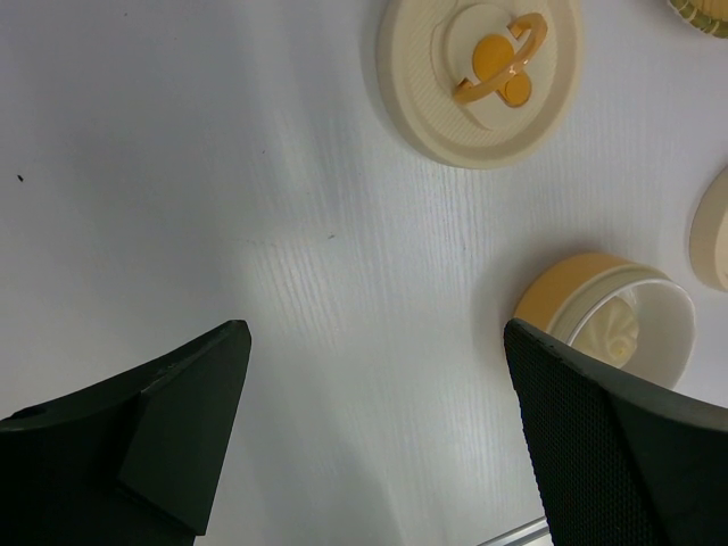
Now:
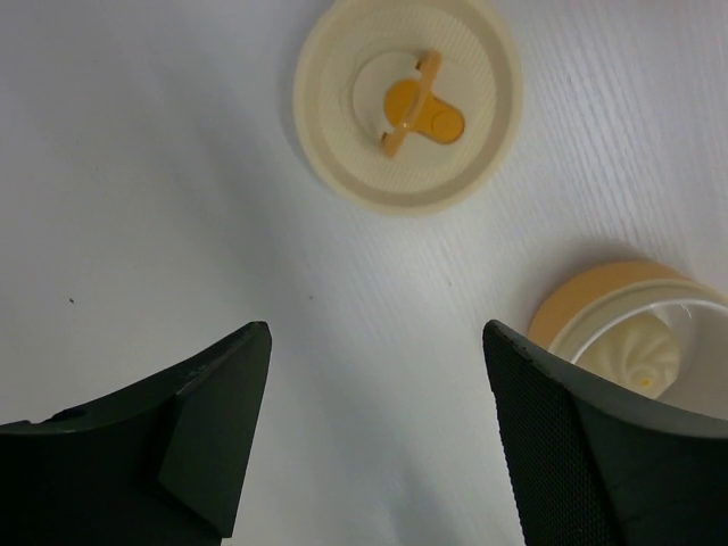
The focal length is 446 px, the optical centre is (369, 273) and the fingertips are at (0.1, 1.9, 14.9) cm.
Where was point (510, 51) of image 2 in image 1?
[579, 40]
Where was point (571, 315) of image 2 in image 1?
[565, 297]
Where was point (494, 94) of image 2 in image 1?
[553, 75]
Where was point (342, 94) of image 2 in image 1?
[436, 30]
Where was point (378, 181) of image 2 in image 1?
[441, 125]
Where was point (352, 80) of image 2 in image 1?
[449, 18]
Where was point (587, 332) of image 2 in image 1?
[581, 312]
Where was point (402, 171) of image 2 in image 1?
[464, 121]
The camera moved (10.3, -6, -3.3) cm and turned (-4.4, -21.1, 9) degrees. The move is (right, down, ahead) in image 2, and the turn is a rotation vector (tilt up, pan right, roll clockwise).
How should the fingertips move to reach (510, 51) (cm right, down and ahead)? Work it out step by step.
Match in image 1: (579, 40)
Lens distortion: small
With the camera's turn undone = (579, 40) rotated by (4.4, 21.1, -9) degrees = (793, -142)
Shift in x = 793 − 510 = 283 px
Pixels from centre = 793 − 369 = 424 px
Depth = (focal length × move right − pixels from centre × move ahead) ÷ shift = (446 × 10.3 − 424 × (-3.3)) ÷ 283 = (4593.8 − (-1399.2)) ÷ 283 = 5993 ÷ 283 = 21.2 cm
Right of the camera = (x − centre x) × depth ÷ focal length = (510 − 369) × 21.2 ÷ 446 = 6.7 cm
Down from the camera = (y − centre y) × depth ÷ focal length = (51 − 273) × 21.2 ÷ 446 = -10.6 cm
Offset = (right, down, depth) − fingertips = (6.7, -10.6, 21.2) − (0.1, 1.9, 14.9) = (6.6, -12.5, 6.3) cm
Would the fingertips close on that exact spot? no
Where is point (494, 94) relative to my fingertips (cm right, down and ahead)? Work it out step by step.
Match in image 1: (553, 75)
Lens distortion: small
With the camera's turn undone = (553, 75) rotated by (4.4, 21.1, -9) degrees = (755, -78)
Shift in x = 755 − 494 = 261 px
Pixels from centre = 755 − 369 = 386 px
Depth = (focal length × move right − pixels from centre × move ahead) ÷ shift = (446 × 10.3 − 386 × (-3.3)) ÷ 261 = (4593.8 − (-1273.8)) ÷ 261 = 5867.6 ÷ 261 = 22.5 cm
Right of the camera = (x − centre x) × depth ÷ focal length = (494 − 369) × 22.5 ÷ 446 = 6.3 cm
Down from the camera = (y − centre y) × depth ÷ focal length = (94 − 273) × 22.5 ÷ 446 = -9.0 cm
Offset = (right, down, depth) − fingertips = (6.3, -9.0, 22.5) − (0.1, 1.9, 14.9) = (6.2, -10.9, 7.6) cm
Would the fingertips close on that exact spot? no
